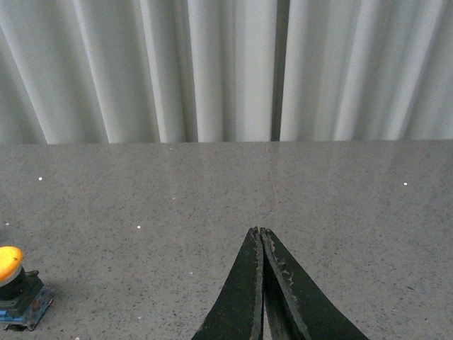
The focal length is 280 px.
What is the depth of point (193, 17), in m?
0.494
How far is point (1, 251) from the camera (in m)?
0.250
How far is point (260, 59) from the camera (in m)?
0.534
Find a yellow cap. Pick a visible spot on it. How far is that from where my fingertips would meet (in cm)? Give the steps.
Where the fingertips would meet: at (248, 236), depth ≈ 10.0 cm
Yellow cap: at (11, 255), depth ≈ 24.7 cm
Forward = object depth - fingertip depth = 24.7 - 10.0 = 14.7 cm
Right of the fingertips ≈ -19.8 cm
Down from the fingertips ≈ 5.0 cm
Straight-line distance = √(forward² + right² + down²) = √(14.7² + (-19.8)² + 5.0²) = 25.2 cm
